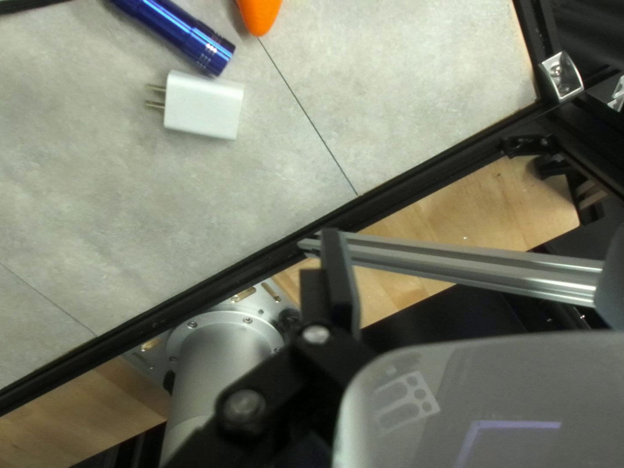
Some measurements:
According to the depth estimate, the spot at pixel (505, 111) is 0.37 m from the camera.
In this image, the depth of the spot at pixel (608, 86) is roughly 0.35 m.
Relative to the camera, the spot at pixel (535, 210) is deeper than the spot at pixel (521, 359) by 0.35 m.
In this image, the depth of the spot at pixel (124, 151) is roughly 0.36 m.
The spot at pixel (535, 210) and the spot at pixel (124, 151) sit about 0.36 m from each other.
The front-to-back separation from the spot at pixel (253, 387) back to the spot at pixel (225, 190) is 0.29 m.
